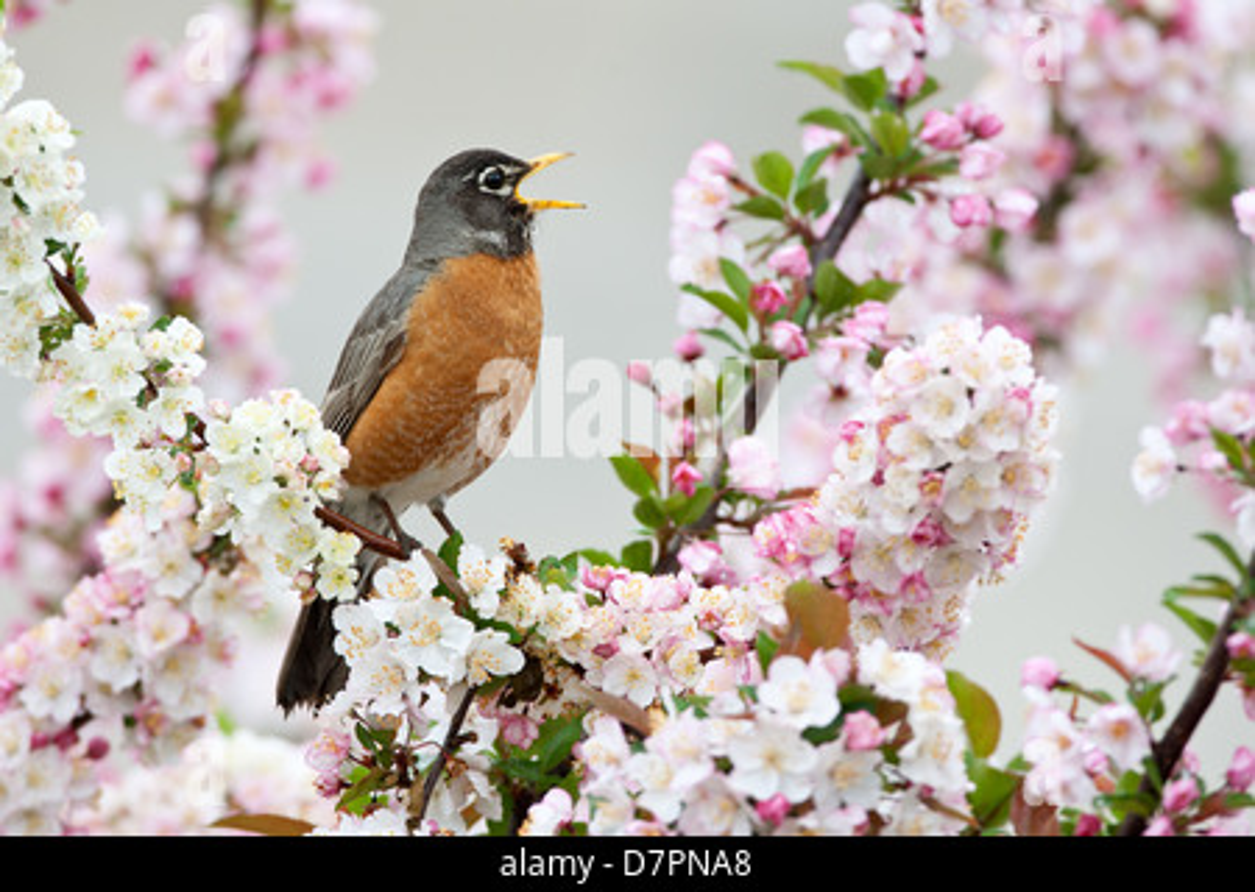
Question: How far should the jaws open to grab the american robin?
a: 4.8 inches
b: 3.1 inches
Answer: b

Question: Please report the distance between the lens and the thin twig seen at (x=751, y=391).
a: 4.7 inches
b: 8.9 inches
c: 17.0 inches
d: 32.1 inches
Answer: d

